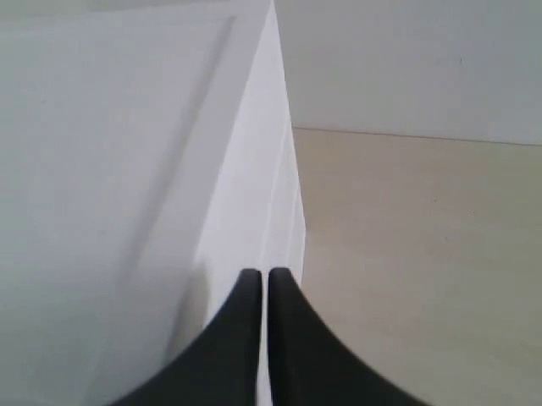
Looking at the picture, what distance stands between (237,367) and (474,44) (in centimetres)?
39.5

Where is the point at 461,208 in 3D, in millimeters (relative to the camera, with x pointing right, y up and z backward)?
(185, -24, -407)

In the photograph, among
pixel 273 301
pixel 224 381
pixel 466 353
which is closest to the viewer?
pixel 224 381

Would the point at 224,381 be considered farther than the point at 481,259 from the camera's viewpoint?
No

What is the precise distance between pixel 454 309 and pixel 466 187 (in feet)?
0.46

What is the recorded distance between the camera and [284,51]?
0.44 meters

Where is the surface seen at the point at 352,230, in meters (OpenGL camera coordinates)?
(0.081, -0.045, -0.408)

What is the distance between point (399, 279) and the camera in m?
0.36

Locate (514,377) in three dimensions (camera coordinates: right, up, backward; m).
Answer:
(0.172, -0.137, -0.297)

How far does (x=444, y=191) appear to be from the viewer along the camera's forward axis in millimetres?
425

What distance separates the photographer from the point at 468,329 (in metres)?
0.33

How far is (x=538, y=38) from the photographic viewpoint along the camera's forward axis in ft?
1.18

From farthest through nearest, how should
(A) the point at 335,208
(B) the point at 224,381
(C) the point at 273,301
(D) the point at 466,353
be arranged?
(A) the point at 335,208 → (D) the point at 466,353 → (C) the point at 273,301 → (B) the point at 224,381

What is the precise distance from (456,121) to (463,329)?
22.2 cm

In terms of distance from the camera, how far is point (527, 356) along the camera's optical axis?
305mm

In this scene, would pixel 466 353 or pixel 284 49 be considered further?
pixel 284 49

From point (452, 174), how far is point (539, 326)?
169 mm

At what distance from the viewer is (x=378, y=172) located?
1.501 ft

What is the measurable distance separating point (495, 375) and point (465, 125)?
25.4 cm

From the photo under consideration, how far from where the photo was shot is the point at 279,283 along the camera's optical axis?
4.11 inches

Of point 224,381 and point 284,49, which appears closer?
point 224,381

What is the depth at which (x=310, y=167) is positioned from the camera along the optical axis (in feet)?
1.58

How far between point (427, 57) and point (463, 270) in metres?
0.20
